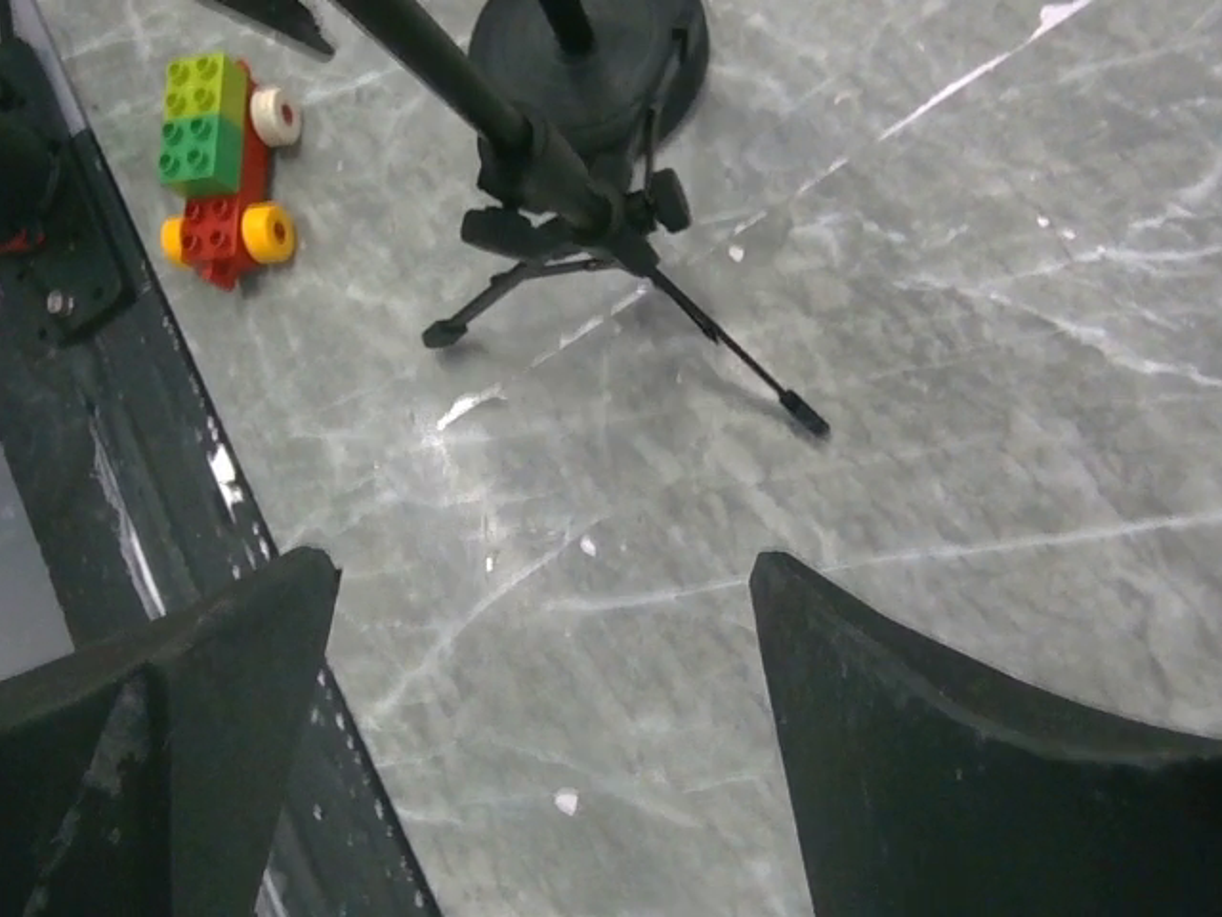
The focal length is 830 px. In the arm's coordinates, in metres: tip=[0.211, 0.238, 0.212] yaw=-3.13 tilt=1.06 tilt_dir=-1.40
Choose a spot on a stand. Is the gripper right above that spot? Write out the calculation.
Stand: at (571, 85)
Going straight down, the gripper lands at: (699, 581)
Offset right in the picture ≈ -0.048 m
Offset up in the picture ≈ 0.223 m
Picture right, in the arm's axes = (cos(yaw), sin(yaw)) = (cos(-3.13), sin(-3.13)) = (-1.000, -0.012)
Picture up, in the arm's axes = (-sin(yaw), cos(yaw)) = (0.012, -1.000)
Move = offset right · picture right + offset up · picture up = -0.048 · (-1.000, -0.012) + 0.223 · (0.012, -1.000) = (0.051, -0.222) m
Goal = tip + move = (0.211, 0.238) + (0.051, -0.222) = (0.262, 0.016) m
Distance to move = √(0.051² + (-0.222)²) = 0.228 m
Lined up (within 0.02 m)? 0.228 ≥ 0.02, so no
